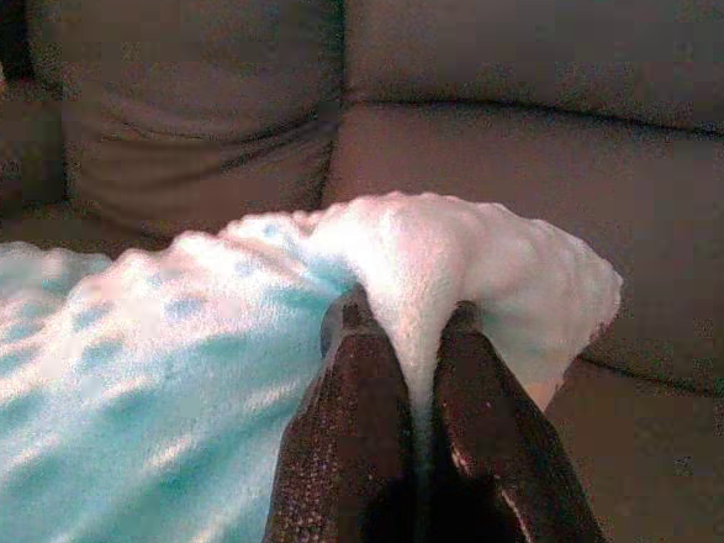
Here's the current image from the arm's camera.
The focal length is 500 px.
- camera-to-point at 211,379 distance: 9.2 cm
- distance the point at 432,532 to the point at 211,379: 4.7 cm
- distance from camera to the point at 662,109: 50.3 cm
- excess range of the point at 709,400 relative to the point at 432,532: 44.2 cm
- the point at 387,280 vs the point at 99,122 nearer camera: The point at 387,280
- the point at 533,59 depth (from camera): 53.2 cm
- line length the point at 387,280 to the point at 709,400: 56.8 cm
